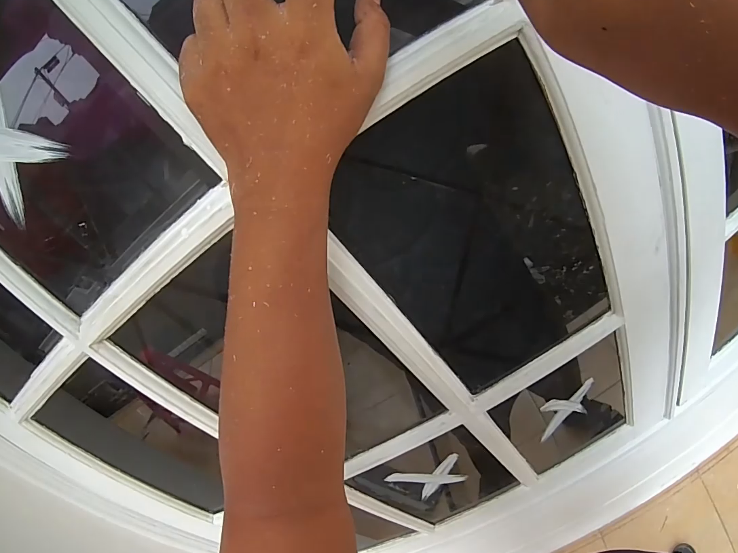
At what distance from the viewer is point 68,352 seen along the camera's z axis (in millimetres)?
295

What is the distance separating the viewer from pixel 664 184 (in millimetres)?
302

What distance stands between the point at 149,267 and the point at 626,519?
1.46 metres

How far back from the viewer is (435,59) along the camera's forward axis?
228 mm

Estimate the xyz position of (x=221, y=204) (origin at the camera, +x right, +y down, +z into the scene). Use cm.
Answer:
(-9.5, -4.8, 25.7)

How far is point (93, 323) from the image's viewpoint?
0.29 metres

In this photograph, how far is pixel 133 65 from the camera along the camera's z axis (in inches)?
7.47

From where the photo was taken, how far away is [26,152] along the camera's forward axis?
0.680 ft

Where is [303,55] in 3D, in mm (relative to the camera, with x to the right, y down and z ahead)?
(-30, -105, 177)

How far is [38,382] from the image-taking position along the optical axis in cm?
30.9

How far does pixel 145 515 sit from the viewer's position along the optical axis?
482mm

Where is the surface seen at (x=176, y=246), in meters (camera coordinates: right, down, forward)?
(-0.132, -0.022, 0.266)

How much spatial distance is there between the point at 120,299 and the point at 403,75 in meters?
0.26

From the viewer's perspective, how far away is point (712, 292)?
1.375 ft
